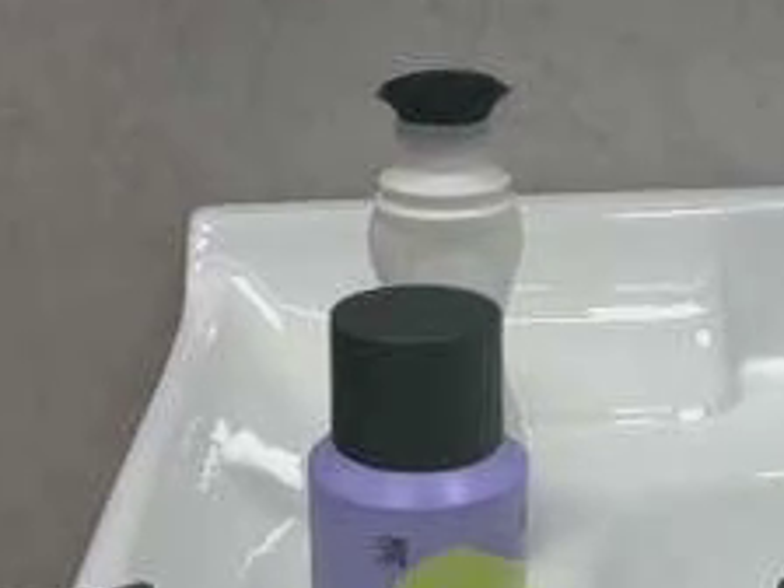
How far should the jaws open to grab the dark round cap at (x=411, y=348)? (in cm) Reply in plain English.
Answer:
It measures about 3.4 cm.
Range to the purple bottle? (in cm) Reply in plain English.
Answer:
Roughly 27.3 cm.
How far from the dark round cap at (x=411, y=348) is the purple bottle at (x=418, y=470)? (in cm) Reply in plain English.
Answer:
Looks like 2.4 cm.
